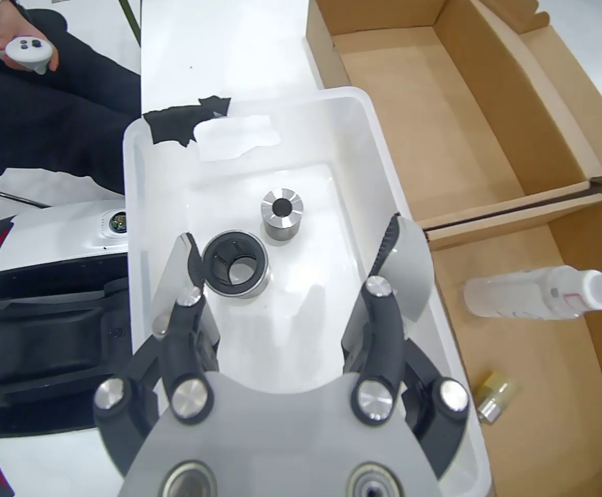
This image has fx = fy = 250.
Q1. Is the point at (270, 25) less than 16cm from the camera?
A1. no

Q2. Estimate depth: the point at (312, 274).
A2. In this image, the depth of the point at (312, 274) is roughly 25.9cm.

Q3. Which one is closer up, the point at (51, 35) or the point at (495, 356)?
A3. Between the point at (495, 356) and the point at (51, 35), the nearer to the camera turns out to be the point at (495, 356).

